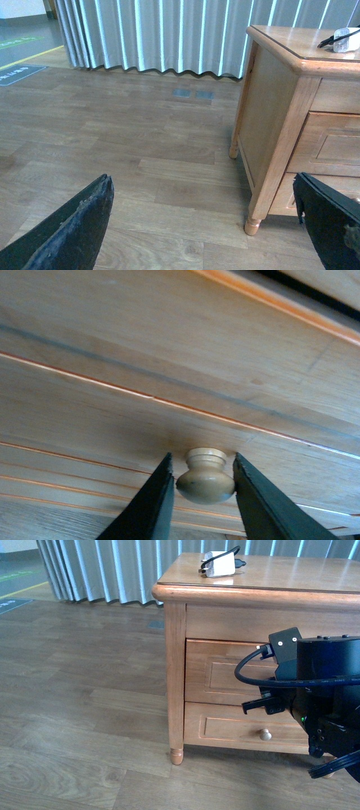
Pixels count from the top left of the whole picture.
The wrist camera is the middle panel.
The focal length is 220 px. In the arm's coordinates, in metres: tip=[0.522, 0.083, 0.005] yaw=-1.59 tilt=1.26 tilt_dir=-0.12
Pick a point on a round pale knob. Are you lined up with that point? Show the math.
Round pale knob: pixel (206, 482)
Going straight down, the gripper lands at: (197, 457)
Offset right in the image ≈ -0.001 m
Offset up in the image ≈ -0.015 m
Image right, in the arm's axes = (cos(yaw), sin(yaw)) = (cos(-1.59), sin(-1.59)) = (-0.019, -1.000)
Image up, in the arm's axes = (-sin(yaw), cos(yaw)) = (1.000, -0.019)
Move = offset right × image right + offset up × image up = -0.001 × (-0.019, -1.000) + (-0.015) × (1.000, -0.019) = (-0.015, 0.001) m
Goal = tip + move = (0.522, 0.083) + (-0.015, 0.001) = (0.507, 0.084) m
Distance to move = √((-0.015)² + 0.001²) = 0.015 m
Lined up (within 0.02 m)? 0.015 < 0.02, so yes
